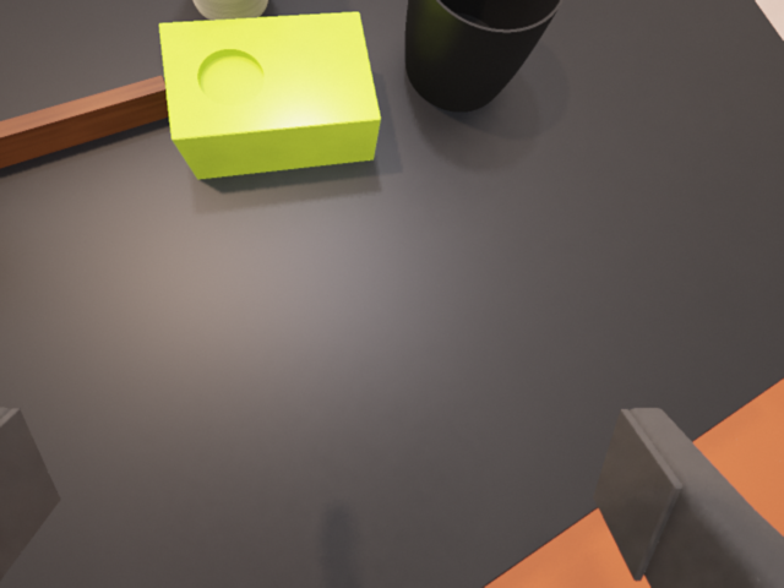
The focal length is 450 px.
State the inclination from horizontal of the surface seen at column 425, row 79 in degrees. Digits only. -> 83
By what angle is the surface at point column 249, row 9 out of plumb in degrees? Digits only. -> 6
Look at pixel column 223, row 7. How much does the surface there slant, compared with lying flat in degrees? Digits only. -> 84
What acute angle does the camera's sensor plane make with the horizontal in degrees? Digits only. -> 14
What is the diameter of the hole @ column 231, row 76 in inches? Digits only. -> 1.3
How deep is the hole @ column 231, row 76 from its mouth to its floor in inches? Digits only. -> 0.2
